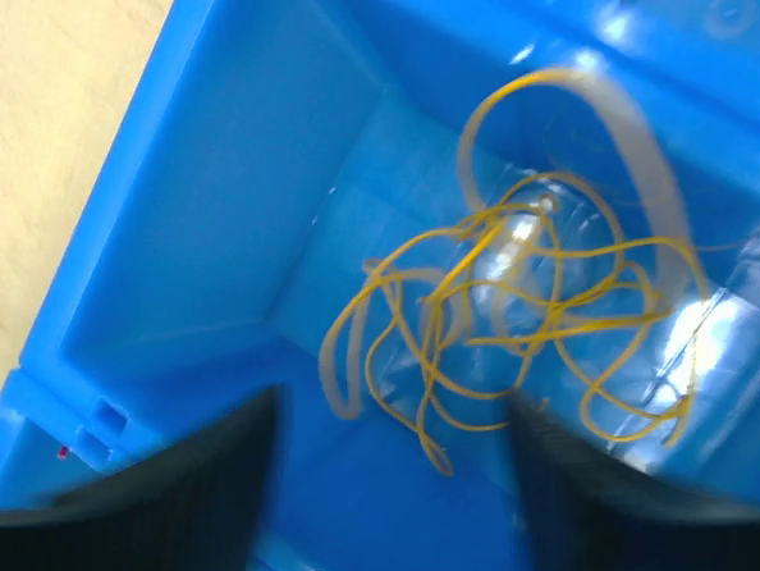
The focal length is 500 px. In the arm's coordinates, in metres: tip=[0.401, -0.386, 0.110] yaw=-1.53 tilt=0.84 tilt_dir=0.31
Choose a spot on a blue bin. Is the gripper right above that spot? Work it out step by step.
Blue bin: at (283, 150)
Going straight down, the gripper lands at: (448, 358)
Offset right in the picture ~ -0.048 m
Offset up in the picture ~ 0.081 m
Picture right, in the arm's axes = (cos(yaw), sin(yaw)) = (cos(-1.53), sin(-1.53)) = (0.041, -0.999)
Picture up, in the arm's axes = (-sin(yaw), cos(yaw)) = (0.999, 0.041)
Move = offset right * picture right + offset up * picture up = -0.048 * (0.041, -0.999) + 0.081 * (0.999, 0.041) = (0.079, 0.051) m
Target = tip + move = (0.401, -0.386) + (0.079, 0.051) = (0.480, -0.335) m
Length of the move = sqrt(0.079**2 + 0.051**2) = 0.094 m
Lined up (within 0.02 m)? 0.094 >= 0.02, so no
